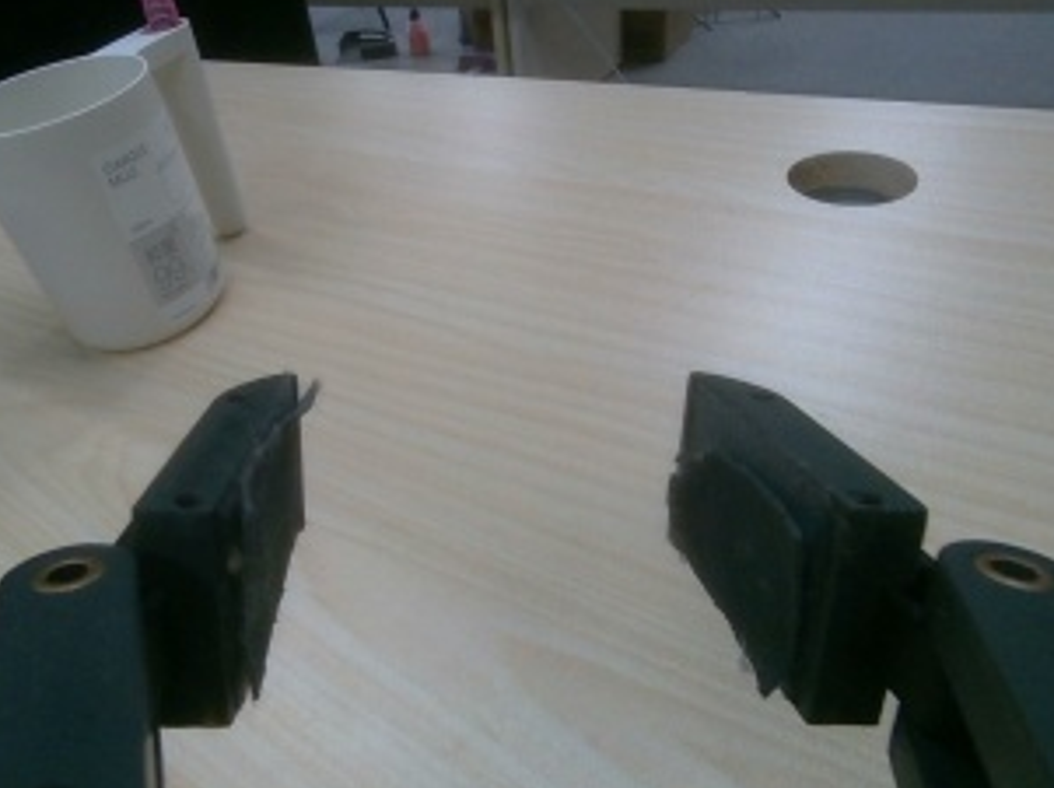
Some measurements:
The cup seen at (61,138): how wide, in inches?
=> 2.8 inches
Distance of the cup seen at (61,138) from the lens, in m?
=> 0.252 meters
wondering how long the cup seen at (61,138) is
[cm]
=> 11.7 centimeters
